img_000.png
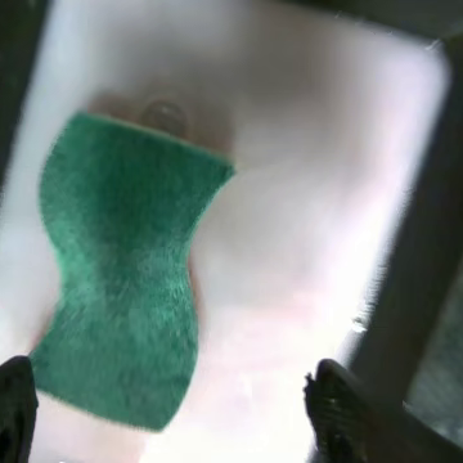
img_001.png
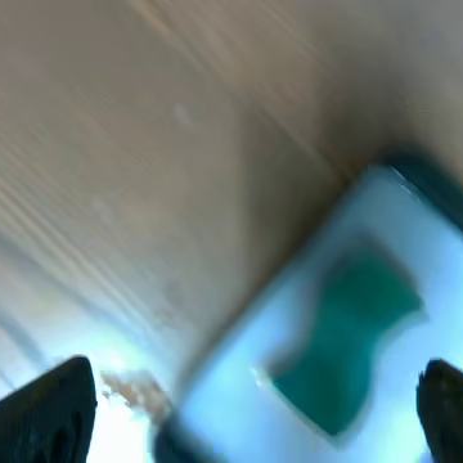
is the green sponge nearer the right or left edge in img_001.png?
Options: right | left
right
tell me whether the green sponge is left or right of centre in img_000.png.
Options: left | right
left
